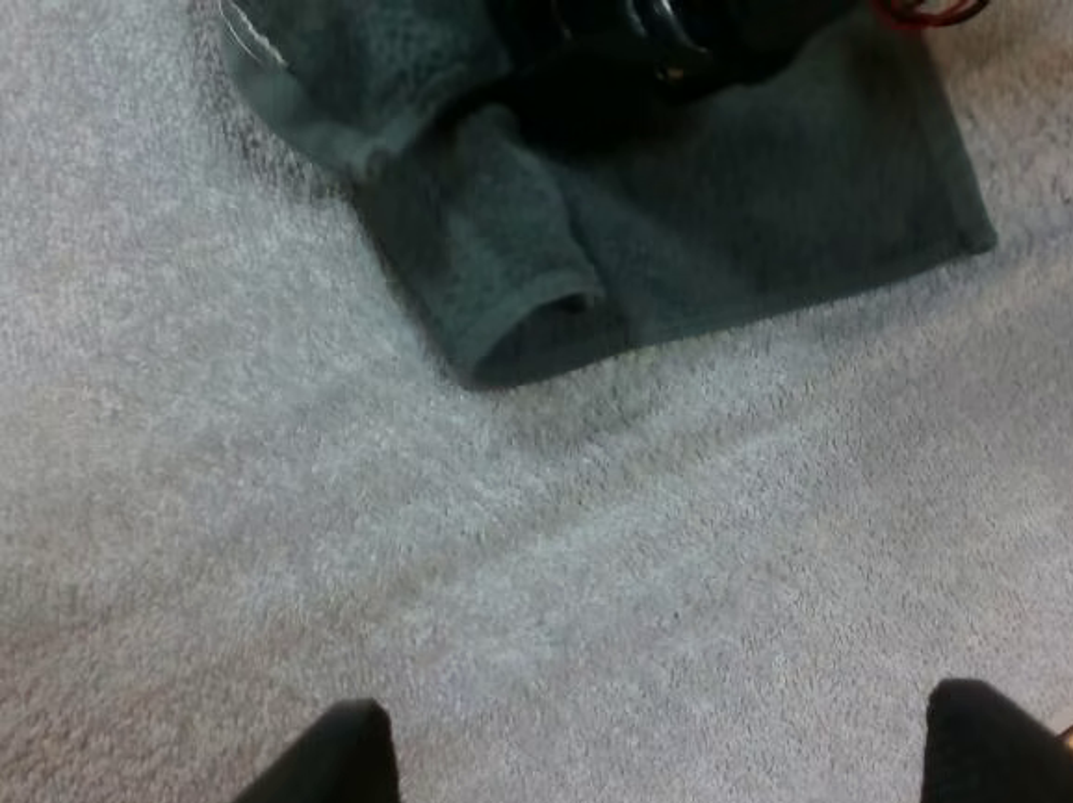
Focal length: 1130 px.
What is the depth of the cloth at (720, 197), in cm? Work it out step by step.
True size ≈ 21.0 cm
Opposite edges: (358, 191), (980, 202)
Size in pixels = √((980 - 358)² + (202 - 191)²) = 622 px
Distance = focal length × true size / size in pixels = 1130 × 21.0 / 622 = 38.2 cm
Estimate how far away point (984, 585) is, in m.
0.373
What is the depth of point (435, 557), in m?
0.335
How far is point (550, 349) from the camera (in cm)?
35.2
